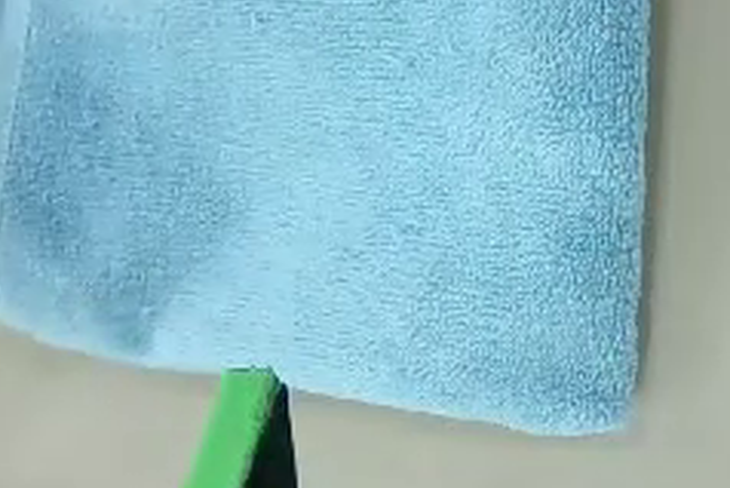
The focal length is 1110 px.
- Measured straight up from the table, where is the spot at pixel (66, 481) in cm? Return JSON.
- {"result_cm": 0.0}
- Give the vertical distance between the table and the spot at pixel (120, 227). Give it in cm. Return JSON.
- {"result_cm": 1.9}
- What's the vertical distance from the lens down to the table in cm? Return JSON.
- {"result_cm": 24.6}
